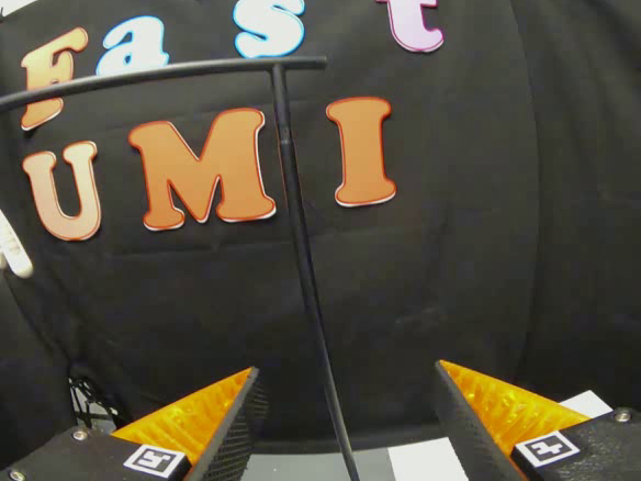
What's the z-distance of the surface at [144, 15] from the camera?
Options: 143.4 centimetres | 80.7 centimetres
Answer:
80.7 centimetres
What's the z-distance of the thin pole at [306, 267] from the camera?
Options: 208.3 centimetres | 44.8 centimetres | 96.6 centimetres
Answer:
44.8 centimetres
What's the z-distance of the surface at [422, 118] from the camera?
Options: 164.9 centimetres | 95.0 centimetres
Answer:
95.0 centimetres
What's the z-distance of the surface at [200, 154] from the camera?
Options: 91.0 centimetres | 53.2 centimetres
Answer:
91.0 centimetres
